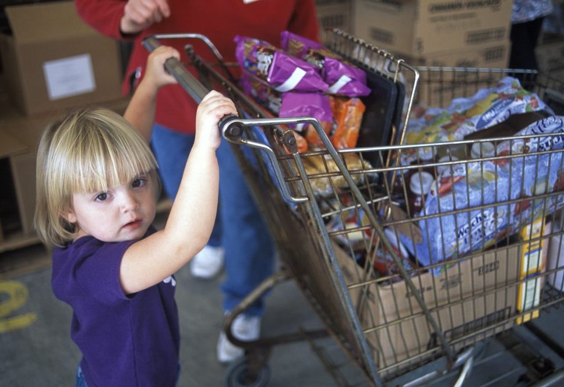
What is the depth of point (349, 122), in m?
1.287
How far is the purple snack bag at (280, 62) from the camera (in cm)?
122.8
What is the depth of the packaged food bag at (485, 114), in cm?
138.1
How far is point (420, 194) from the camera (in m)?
1.297
